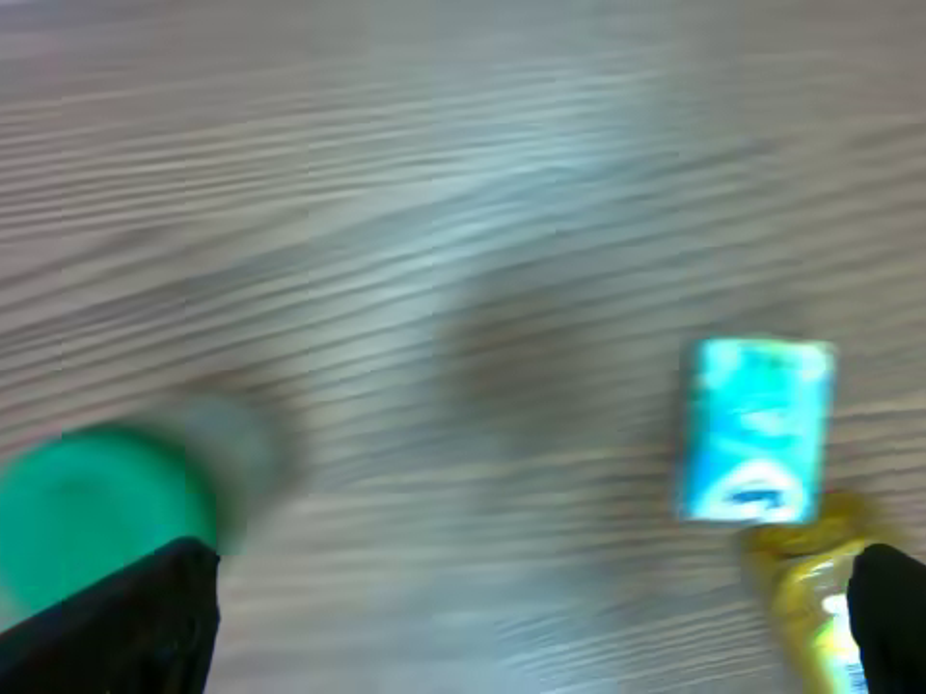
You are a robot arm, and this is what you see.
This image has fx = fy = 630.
> Is the claim 'the yellow bottle @ 797,556 is not on the left side of the photo' correct?
yes
> Should the operator aim the camera further left or right to push the yellow bottle @ 797,556 out of the frame sooner?
left
